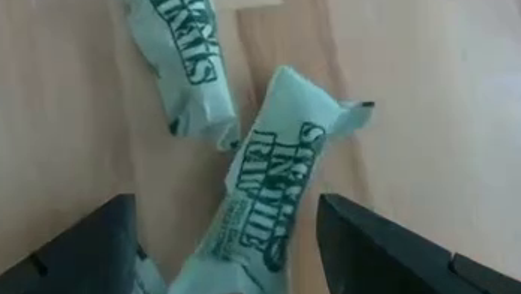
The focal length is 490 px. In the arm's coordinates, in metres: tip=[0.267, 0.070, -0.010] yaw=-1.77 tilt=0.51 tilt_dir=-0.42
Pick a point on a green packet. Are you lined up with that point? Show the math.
Green packet: at (264, 203)
Where the gripper would land: (238, 219)
Offset right in the image: about 0.004 m
Offset up in the image: about 0.003 m
Image right, in the arm's axes = (cos(yaw), sin(yaw)) = (cos(-1.77), sin(-1.77)) = (-0.198, -0.980)
Image up, in the arm's axes = (-sin(yaw), cos(yaw)) = (0.980, -0.198)
Move = offset right * image right + offset up * image up = 0.004 * (-0.198, -0.980) + 0.003 * (0.980, -0.198) = (0.002, -0.005) m
Target = tip + move = (0.267, 0.070) + (0.002, -0.005) = (0.269, 0.065) m
Length of the move = sqrt(0.002^2 + (-0.005)^2) = 0.005 m
Lined up (within 0.02 m)? 0.005 < 0.02, so yes
